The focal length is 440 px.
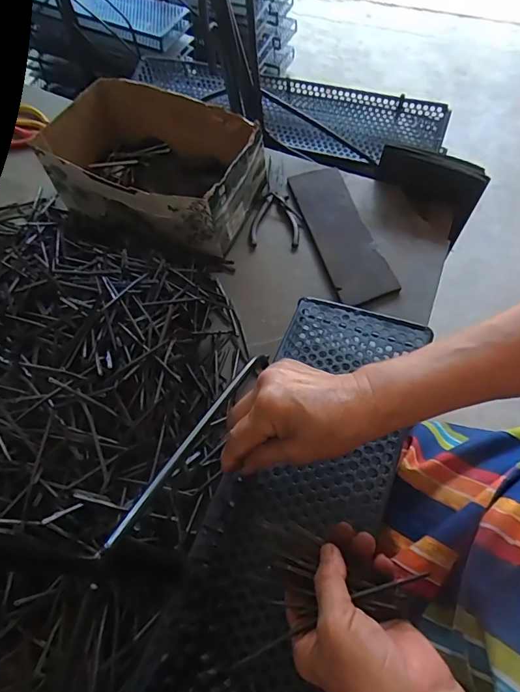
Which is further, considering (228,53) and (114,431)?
(228,53)

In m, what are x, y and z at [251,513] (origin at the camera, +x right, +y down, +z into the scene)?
(-0.008, 0.145, 0.380)

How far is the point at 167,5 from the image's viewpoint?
1329mm

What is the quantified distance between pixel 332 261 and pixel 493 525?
0.369 meters

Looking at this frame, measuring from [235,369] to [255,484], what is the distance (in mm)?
182

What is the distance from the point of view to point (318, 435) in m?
0.304

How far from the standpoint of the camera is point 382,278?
59.3 cm

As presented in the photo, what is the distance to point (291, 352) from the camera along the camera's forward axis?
459 millimetres

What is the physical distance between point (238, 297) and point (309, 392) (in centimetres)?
30.4

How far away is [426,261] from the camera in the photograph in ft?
2.004

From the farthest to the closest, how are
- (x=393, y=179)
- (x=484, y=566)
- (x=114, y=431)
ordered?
(x=393, y=179) → (x=114, y=431) → (x=484, y=566)

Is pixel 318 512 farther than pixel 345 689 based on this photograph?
Yes

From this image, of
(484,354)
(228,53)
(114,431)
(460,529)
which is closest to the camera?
(484,354)

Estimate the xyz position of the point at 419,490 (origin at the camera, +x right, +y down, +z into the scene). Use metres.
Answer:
(0.168, 0.152, 0.461)

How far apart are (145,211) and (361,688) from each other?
1.780 feet

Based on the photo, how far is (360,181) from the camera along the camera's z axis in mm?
696

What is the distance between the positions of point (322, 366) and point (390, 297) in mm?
186

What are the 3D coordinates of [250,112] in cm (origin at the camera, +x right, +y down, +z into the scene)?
(-1.5, -35.9, 67.1)

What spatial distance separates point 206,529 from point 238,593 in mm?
55

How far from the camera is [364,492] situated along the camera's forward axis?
476mm

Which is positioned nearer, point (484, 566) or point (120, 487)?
point (484, 566)

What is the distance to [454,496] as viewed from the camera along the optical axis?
447 mm

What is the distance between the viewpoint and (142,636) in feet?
1.262
